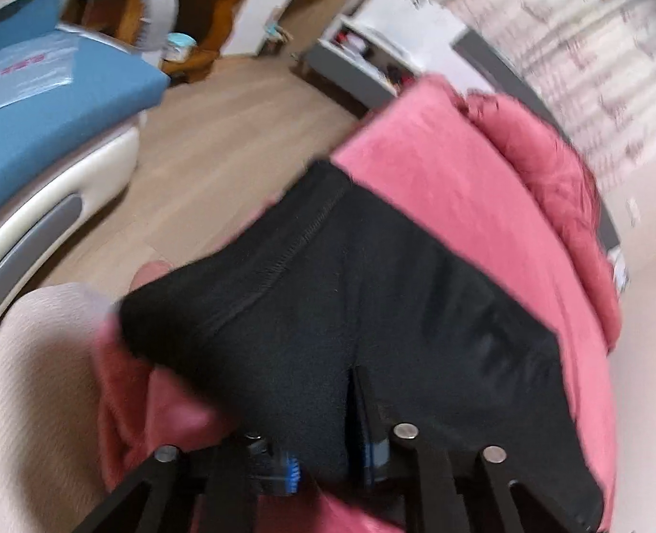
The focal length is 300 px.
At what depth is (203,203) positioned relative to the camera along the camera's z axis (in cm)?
67.6

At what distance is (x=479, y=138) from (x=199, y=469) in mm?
1045

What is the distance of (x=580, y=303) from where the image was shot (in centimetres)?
72.5

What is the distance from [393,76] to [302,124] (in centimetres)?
68.1

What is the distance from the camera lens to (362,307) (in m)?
0.154

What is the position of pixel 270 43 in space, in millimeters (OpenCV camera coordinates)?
(-307, -1210, 1232)

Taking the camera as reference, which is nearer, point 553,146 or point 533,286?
point 533,286

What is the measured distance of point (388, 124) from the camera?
0.378 meters

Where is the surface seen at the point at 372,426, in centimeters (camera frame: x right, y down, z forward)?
(1.3, 4.5, 7.4)

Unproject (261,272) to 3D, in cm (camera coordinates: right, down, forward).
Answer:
(-2.8, 0.2, 12.0)

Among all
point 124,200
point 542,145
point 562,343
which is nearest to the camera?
point 562,343

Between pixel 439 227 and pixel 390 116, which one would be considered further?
pixel 390 116

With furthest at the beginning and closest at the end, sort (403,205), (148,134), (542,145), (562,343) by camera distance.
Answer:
(542,145) > (148,134) > (562,343) > (403,205)

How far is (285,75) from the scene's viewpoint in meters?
1.314

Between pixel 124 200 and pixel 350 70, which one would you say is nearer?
pixel 124 200

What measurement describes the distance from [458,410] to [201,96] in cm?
115.9

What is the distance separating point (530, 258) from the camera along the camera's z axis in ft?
1.531

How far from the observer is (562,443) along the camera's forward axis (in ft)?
0.598

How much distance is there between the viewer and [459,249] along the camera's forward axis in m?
0.292

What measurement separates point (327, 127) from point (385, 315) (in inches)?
48.26

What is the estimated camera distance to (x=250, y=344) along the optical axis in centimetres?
9.5

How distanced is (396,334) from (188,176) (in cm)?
72.0

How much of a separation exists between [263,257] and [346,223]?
0.211 ft
